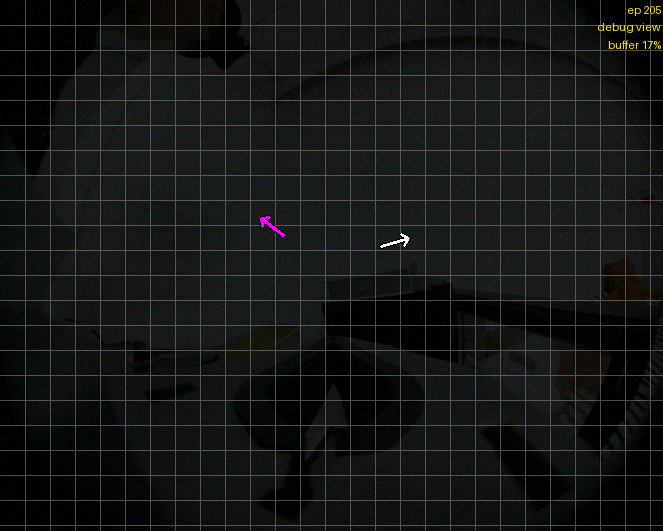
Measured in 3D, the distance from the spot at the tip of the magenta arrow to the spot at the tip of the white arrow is 728mm.
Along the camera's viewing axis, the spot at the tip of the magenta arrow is 747mm out.
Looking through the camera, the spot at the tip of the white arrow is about 676mm away.
